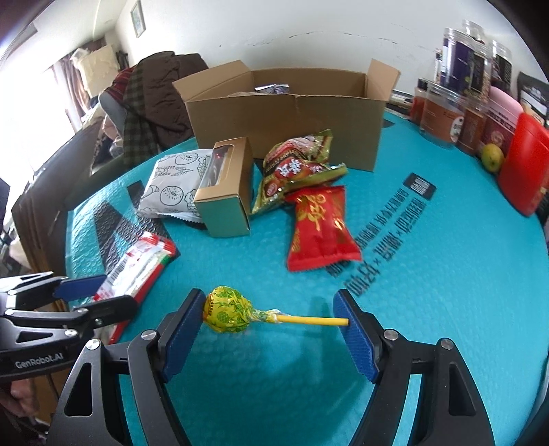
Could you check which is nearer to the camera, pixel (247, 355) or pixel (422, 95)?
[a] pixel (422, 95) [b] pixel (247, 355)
[b] pixel (247, 355)
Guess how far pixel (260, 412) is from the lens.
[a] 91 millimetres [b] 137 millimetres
[a] 91 millimetres
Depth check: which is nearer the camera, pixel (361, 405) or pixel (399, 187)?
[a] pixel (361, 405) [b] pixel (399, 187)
[a] pixel (361, 405)
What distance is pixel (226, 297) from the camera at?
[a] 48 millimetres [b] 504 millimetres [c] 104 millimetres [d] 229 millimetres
[c] 104 millimetres
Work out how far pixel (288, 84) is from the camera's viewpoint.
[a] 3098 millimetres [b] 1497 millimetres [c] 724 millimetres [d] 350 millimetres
[d] 350 millimetres
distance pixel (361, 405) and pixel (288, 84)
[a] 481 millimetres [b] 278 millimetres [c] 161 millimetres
[a] 481 millimetres
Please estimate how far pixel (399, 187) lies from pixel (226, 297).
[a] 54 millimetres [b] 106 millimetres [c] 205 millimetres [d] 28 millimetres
[c] 205 millimetres
